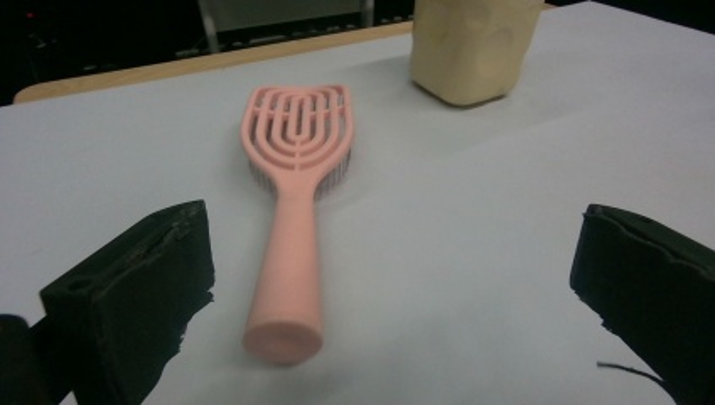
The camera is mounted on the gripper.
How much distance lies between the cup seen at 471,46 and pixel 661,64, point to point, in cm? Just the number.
28.4

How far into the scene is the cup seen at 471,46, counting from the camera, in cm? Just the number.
28.4

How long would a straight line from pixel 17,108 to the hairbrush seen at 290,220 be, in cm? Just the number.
30.7

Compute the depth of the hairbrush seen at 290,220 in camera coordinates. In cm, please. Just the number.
18.5

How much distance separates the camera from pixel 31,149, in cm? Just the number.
27.4

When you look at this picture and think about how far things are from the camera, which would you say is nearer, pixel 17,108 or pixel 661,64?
pixel 17,108

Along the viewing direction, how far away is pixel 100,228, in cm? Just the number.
21.5

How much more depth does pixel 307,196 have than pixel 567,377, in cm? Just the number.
4.7

